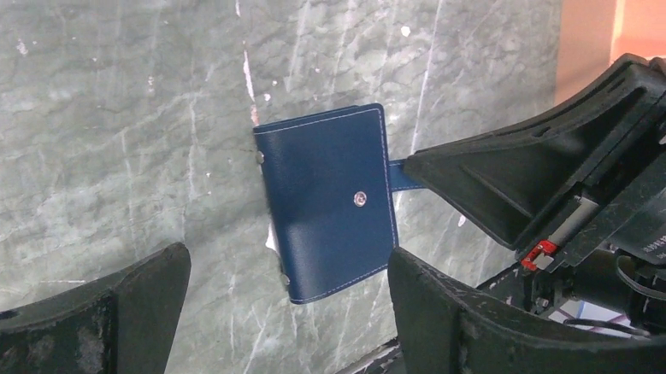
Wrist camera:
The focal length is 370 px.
1. How far to the left or right of where the gripper is pointing is the card holder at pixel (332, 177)?
right 0.022 m
2. how much further does the gripper need to advance to be level with the card holder
0.063 m
